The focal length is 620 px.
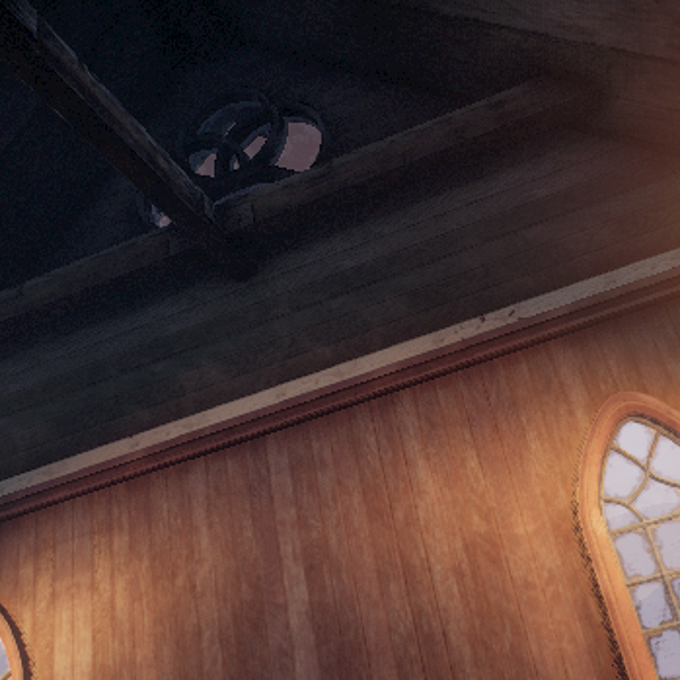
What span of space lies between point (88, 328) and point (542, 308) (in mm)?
4801

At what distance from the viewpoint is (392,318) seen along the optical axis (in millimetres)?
5751

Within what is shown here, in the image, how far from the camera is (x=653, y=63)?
15.4 feet

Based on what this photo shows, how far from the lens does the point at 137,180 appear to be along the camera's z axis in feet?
17.8

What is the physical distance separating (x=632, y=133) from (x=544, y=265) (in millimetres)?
1421

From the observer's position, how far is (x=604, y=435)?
173 inches

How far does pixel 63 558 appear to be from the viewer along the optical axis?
5.99 metres

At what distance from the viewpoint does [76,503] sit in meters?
6.20

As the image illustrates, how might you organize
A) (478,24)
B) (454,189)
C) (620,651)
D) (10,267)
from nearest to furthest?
(620,651) < (478,24) < (454,189) < (10,267)

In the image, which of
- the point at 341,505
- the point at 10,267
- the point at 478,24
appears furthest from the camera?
the point at 10,267

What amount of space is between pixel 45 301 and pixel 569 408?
5124mm

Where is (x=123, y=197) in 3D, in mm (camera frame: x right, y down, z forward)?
(-2374, -1554, 7922)

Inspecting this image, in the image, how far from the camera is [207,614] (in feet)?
16.9

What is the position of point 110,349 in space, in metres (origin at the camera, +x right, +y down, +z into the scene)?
(-2.29, 0.16, 6.96)

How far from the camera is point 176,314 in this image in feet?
22.4

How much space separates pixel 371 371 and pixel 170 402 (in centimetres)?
211

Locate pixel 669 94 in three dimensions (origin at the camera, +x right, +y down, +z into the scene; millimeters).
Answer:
(2624, -1934, 4834)

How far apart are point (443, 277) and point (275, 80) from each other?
353 cm

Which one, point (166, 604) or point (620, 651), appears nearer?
point (620, 651)

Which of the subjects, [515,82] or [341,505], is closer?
[341,505]

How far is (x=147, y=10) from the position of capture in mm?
7849

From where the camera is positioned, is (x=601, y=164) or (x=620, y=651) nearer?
(x=620, y=651)

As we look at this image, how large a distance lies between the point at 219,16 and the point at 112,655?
692cm
